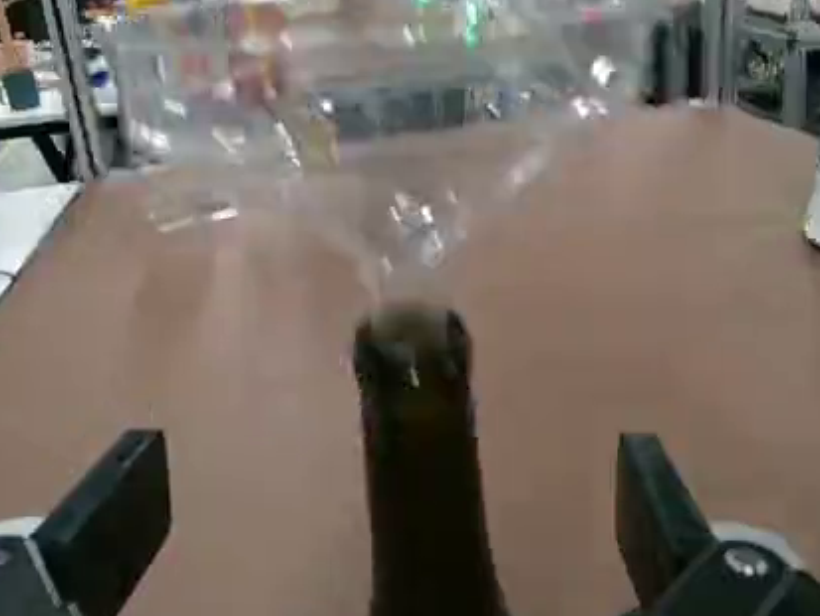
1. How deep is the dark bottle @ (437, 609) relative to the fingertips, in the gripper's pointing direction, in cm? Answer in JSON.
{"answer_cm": 3.4}
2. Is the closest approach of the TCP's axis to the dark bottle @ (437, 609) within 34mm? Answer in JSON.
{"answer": false}
